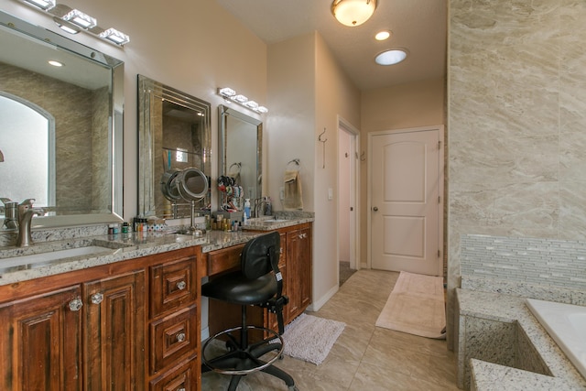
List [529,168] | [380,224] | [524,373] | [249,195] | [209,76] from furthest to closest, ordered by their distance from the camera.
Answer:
[380,224] → [249,195] → [209,76] → [529,168] → [524,373]

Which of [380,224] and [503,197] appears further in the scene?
[380,224]

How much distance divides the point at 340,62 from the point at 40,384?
3584 mm

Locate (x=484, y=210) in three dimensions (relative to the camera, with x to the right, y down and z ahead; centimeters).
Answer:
(131, 10, 187)

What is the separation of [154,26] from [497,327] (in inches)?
111

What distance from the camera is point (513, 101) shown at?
70.9 inches

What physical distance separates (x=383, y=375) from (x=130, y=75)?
247 centimetres

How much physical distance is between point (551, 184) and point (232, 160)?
231 centimetres

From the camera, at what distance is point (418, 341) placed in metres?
2.14

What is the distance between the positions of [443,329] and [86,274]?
247 cm

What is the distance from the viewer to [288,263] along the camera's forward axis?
7.42ft

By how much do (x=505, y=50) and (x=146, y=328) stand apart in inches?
104

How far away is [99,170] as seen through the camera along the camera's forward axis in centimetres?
154

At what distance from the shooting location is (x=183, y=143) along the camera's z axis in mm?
2023

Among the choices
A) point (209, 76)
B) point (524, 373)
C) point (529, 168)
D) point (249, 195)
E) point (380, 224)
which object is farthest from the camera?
point (380, 224)

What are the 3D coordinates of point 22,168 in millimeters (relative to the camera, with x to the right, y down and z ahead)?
(-1251, -123, 1265)

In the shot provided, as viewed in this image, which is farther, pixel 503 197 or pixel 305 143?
pixel 305 143

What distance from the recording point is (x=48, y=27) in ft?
4.40

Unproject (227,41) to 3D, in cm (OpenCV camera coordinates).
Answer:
(-58, -137, 244)

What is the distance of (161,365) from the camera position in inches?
48.8

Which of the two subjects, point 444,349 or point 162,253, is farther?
point 444,349

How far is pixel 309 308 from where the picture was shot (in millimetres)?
2660

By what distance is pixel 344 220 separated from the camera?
440 centimetres
